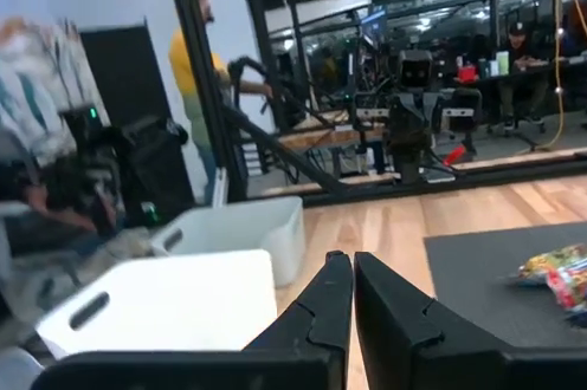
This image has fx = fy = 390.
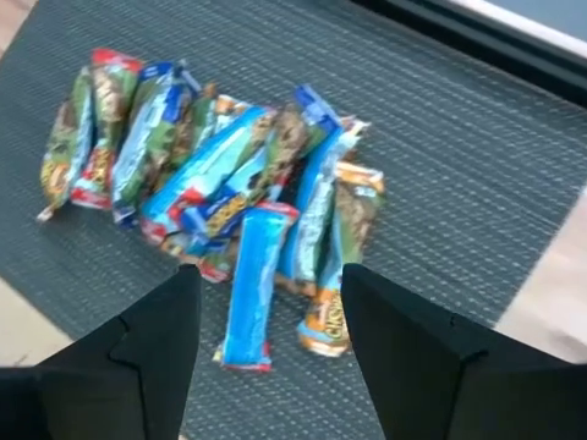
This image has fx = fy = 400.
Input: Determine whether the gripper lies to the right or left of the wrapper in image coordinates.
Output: right
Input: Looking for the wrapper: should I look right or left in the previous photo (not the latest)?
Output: right
